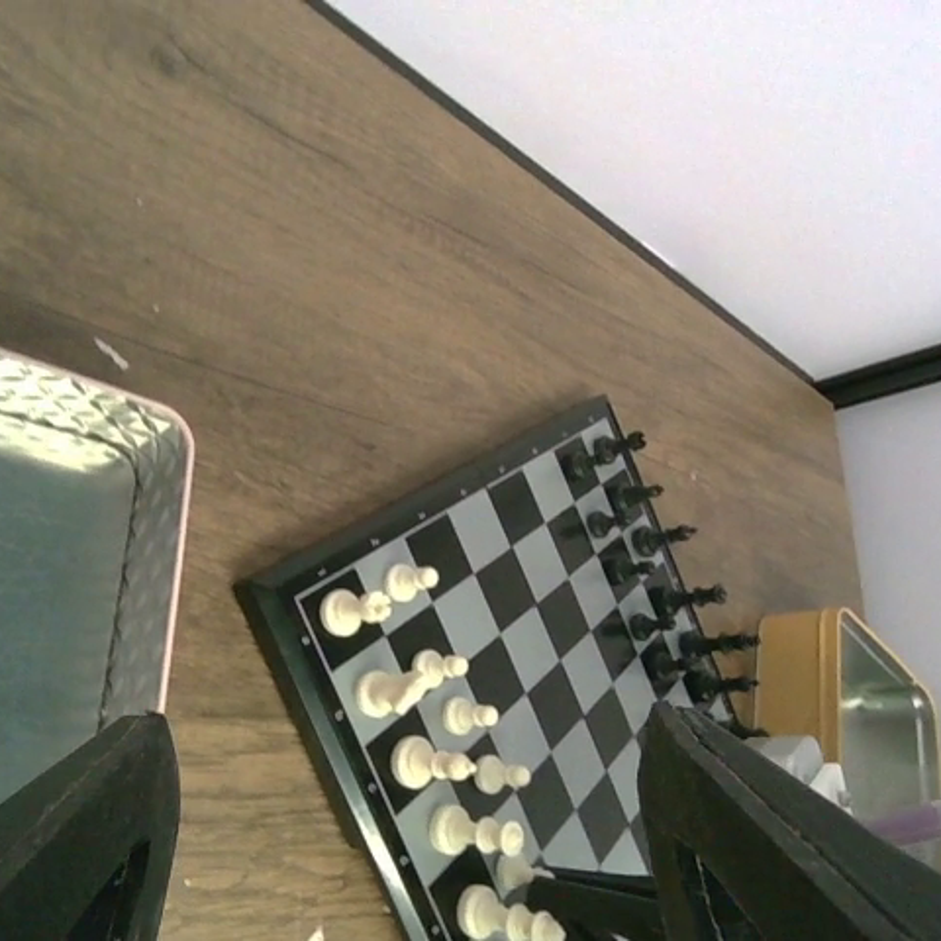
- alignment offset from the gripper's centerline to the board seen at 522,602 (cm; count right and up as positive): [5.7, -14.5]
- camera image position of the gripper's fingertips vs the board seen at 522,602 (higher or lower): lower
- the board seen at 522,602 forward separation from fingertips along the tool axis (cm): 24.8
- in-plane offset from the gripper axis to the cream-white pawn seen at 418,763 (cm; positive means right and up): [0.4, -16.2]
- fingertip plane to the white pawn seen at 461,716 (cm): 18.2
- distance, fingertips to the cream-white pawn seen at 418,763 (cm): 22.7
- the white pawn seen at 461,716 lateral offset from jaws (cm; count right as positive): 2.3
